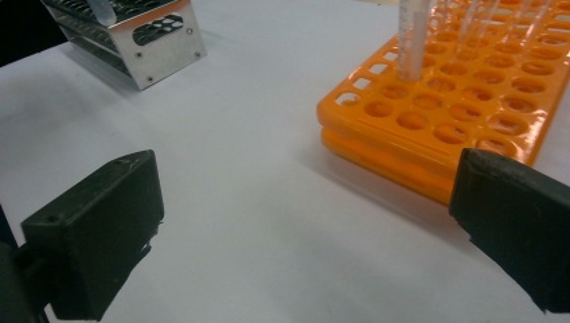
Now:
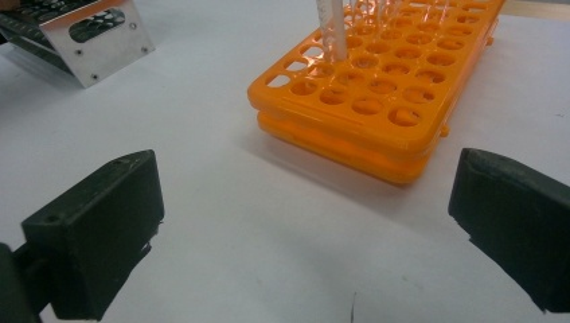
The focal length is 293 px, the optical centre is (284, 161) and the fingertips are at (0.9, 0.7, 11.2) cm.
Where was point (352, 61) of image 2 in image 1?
[428, 82]
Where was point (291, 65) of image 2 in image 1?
[360, 82]
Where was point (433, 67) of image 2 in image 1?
[521, 94]
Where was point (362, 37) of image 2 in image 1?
[434, 56]
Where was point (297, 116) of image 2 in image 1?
[367, 136]
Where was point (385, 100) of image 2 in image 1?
[469, 128]
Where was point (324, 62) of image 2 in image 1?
[396, 82]
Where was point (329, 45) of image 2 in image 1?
[401, 63]
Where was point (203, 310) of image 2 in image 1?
out of view
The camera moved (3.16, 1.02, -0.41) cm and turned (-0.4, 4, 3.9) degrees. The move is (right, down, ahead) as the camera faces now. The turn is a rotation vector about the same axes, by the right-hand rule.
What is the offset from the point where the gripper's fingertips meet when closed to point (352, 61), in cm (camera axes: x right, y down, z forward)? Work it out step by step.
In image 1: (428, 82)
Lens distortion: small
With the camera's turn undone = (428, 82) rotated by (0.4, -4, -3.9) degrees = (398, 74)
Disparity in x = 398 - 352 = 46 px
Pixels from centre = 398 - 284 = 114 px
Depth = (focal length * move right - pixels from centre * move ahead) / disparity = (293 * 3.16 - 114 * (-0.41)) / 46 = (925.88 - (-46.74)) / 46 = 972.62 / 46 = 21.1 cm
Right of the camera = (x - centre x) * depth / focal length = (352 - 284) * 21.1 / 293 = 4.9 cm
Down from the camera = (y - centre y) * depth / focal length = (61 - 161) * 21.1 / 293 = -7.2 cm
Offset = (right, down, depth) - fingertips = (4.9, -7.2, 21.1) - (0.9, 0.7, 11.2) = (4.0, -7.9, 9.9) cm
Between the fingers? no
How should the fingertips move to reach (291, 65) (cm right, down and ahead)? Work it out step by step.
In image 1: (360, 82)
Lens distortion: small
With the camera's turn undone = (360, 82) rotated by (0.4, -4, -3.9) degrees = (333, 77)
Disparity in x = 333 - 291 = 42 px
Pixels from centre = 333 - 284 = 49 px
Depth = (focal length * move right - pixels from centre * move ahead) / disparity = (293 * 3.16 - 49 * (-0.41)) / 42 = (925.88 - (-20.09)) / 42 = 945.97 / 42 = 22.5 cm
Right of the camera = (x - centre x) * depth / focal length = (291 - 284) * 22.5 / 293 = 0.5 cm
Down from the camera = (y - centre y) * depth / focal length = (65 - 161) * 22.5 / 293 = -7.4 cm
Offset = (right, down, depth) - fingertips = (0.5, -7.4, 22.5) - (0.9, 0.7, 11.2) = (-0.4, -8.1, 11.3) cm
Between the fingers? no
